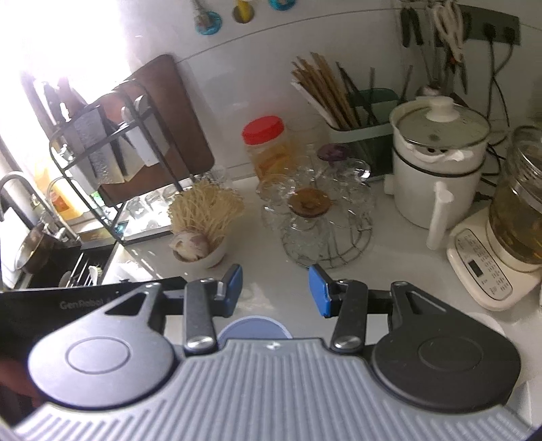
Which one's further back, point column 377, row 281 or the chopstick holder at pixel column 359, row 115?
Farther: the chopstick holder at pixel column 359, row 115
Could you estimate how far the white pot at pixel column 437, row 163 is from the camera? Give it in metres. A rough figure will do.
0.29 m.
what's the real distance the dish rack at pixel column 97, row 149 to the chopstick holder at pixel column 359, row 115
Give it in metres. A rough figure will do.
0.56 m
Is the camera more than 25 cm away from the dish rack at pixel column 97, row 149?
Yes.
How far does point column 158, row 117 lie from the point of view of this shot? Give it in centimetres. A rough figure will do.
Depth: 46 cm.
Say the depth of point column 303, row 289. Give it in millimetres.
Estimated at 404 mm.
